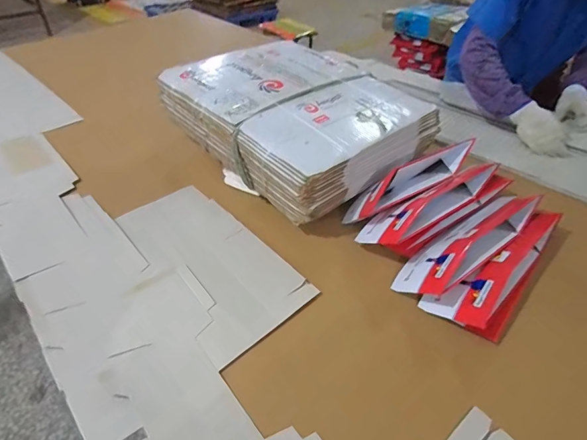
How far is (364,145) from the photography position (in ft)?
2.372

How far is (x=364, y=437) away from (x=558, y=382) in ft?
1.280

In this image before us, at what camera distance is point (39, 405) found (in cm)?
117.3

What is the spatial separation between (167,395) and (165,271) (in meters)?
0.217

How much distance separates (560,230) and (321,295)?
495mm

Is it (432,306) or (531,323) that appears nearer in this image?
(432,306)

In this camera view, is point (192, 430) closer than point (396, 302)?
Yes

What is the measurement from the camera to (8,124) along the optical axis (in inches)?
61.12

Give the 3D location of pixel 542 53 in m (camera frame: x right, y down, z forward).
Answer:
(0.725, -0.484, 1.078)

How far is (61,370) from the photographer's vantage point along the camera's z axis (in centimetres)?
51.6

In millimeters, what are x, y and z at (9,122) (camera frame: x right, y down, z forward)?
(-1185, -408, 1549)

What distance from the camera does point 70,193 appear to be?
0.821 metres

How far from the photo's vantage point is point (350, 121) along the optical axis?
76.8cm

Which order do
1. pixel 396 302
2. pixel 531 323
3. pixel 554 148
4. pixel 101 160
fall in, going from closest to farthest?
pixel 396 302
pixel 531 323
pixel 554 148
pixel 101 160

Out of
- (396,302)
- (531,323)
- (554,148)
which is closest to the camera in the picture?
(396,302)

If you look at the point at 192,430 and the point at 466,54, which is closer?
the point at 192,430

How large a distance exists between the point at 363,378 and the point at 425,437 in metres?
0.100

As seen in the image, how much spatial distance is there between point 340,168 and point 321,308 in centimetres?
25.6

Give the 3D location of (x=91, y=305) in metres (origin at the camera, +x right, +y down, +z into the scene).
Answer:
(-0.327, 0.139, 0.601)

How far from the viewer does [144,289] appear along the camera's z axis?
61.8 cm

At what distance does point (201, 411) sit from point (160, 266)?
26.7 cm

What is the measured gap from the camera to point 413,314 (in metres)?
0.593

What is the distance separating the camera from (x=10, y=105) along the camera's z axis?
1.502 metres
